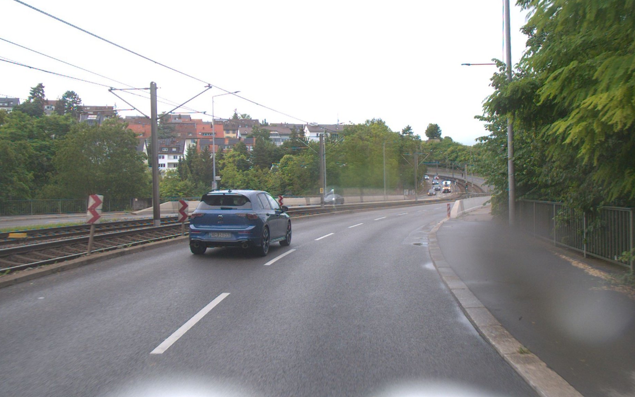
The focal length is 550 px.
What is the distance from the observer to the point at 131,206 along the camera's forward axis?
150 feet

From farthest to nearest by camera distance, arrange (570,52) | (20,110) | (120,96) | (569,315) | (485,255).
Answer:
1. (20,110)
2. (120,96)
3. (485,255)
4. (570,52)
5. (569,315)

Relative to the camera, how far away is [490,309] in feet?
23.0

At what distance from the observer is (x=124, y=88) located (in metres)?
23.1

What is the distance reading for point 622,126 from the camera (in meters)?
6.96

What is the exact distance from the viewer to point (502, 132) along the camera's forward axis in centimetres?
1794

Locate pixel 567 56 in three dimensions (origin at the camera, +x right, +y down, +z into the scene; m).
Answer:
(3.51, -1.90, 7.76)

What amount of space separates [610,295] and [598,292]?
247 mm

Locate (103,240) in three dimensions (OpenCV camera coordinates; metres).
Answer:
(-6.44, 1.19, 16.76)

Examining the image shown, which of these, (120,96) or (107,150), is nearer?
(120,96)

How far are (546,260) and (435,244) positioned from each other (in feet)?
14.0

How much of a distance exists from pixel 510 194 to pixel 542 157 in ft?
23.8

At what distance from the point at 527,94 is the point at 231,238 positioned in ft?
20.4

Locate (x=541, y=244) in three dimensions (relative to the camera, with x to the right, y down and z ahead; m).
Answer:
(5.40, 1.05, 13.37)

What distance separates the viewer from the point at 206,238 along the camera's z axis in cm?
1145

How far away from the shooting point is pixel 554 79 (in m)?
7.24

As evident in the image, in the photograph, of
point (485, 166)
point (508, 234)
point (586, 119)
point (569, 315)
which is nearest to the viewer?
point (569, 315)

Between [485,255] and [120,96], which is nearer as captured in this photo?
[485,255]

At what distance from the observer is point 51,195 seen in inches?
1626

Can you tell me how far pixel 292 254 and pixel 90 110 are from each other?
1460cm

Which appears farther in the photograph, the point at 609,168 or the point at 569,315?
the point at 609,168

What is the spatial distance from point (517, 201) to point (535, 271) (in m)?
6.83

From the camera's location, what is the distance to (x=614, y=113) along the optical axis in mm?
6520
